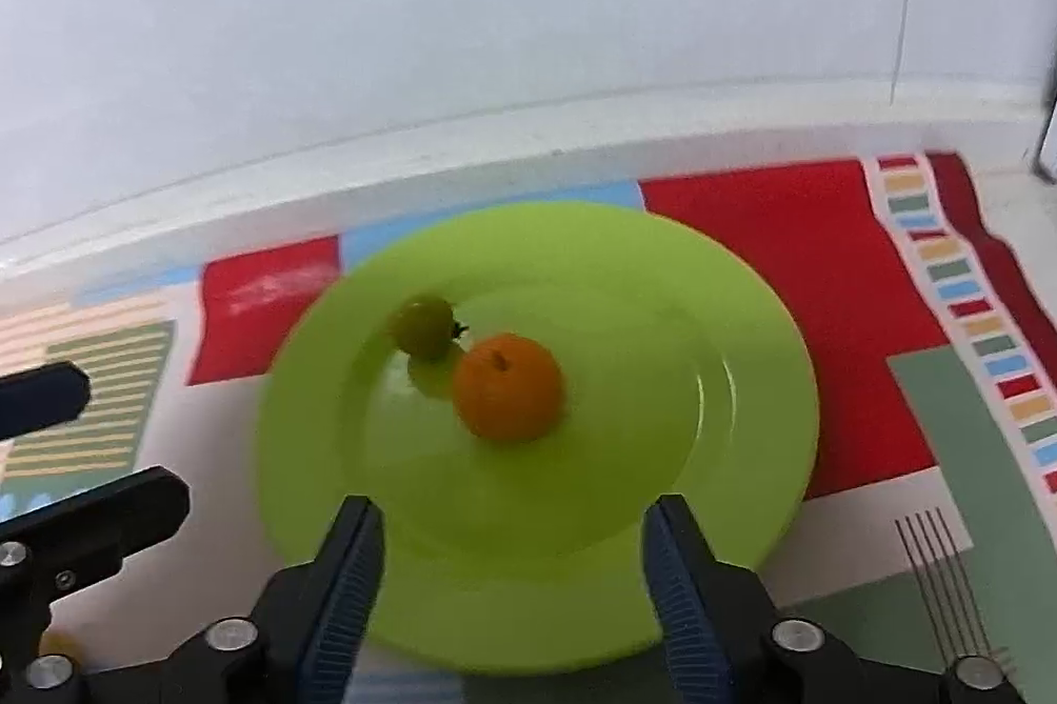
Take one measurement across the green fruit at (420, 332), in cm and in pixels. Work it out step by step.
Actual size ≈ 2.7 cm
Opposite edges: (410, 357), (436, 297)
Size in the image = √((436 − 410)² + (357 − 297)²) = 65 px
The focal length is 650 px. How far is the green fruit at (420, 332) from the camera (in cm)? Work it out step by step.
Depth = focal length × actual size / size in the image = 650 × 2.7 / 65 = 27.0 cm
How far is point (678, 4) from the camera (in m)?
0.265
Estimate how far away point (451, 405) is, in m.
0.256
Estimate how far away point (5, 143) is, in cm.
27.6
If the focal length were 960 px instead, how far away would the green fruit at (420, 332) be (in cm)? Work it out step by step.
Depth = focal length × actual size / size in the image = 960 × 2.7 / 65 = 39.9 cm
